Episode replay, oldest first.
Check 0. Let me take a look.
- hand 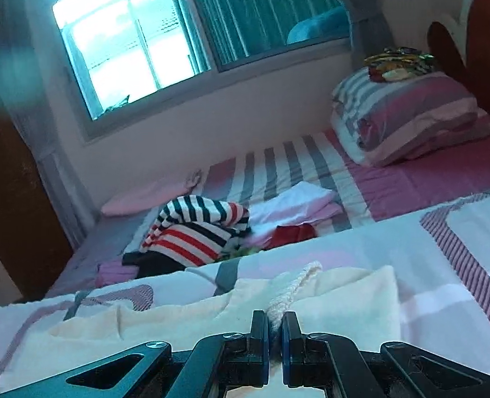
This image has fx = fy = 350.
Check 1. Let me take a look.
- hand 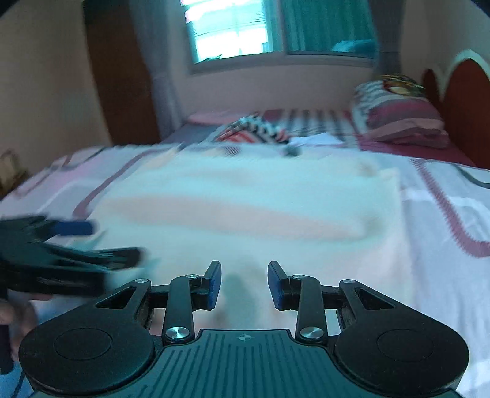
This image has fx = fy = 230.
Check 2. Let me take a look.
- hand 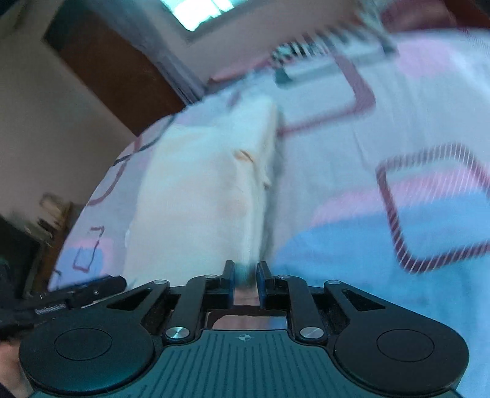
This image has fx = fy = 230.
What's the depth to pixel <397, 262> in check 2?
The depth is 11.7 centimetres.

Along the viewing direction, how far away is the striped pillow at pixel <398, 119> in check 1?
Estimated at 89.7 centimetres.

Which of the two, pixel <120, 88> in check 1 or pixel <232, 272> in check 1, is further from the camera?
I think pixel <120, 88> in check 1.

